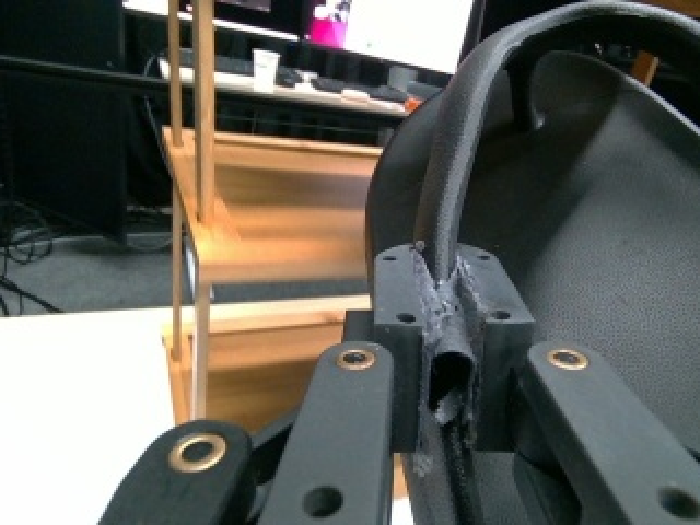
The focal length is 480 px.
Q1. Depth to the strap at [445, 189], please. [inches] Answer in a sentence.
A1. The distance from the camera to the strap at [445, 189] is 4.6 inches.

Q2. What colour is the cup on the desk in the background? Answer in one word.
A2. White

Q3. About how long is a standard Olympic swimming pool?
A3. An Olympic swimming pool is 50 metres long.

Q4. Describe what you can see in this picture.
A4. A dark gripper is closed around the strap or handle of a black, leather-like item. Behind it are a light wooden shelf unit and a desk with screens, a keyboard and a white cup. There is a white surface at the lower left and some cables on the grey floor.

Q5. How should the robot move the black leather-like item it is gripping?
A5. Keep a firm hold on the strap and lift it slowly so that it doesn't slip or swing into the shelves.

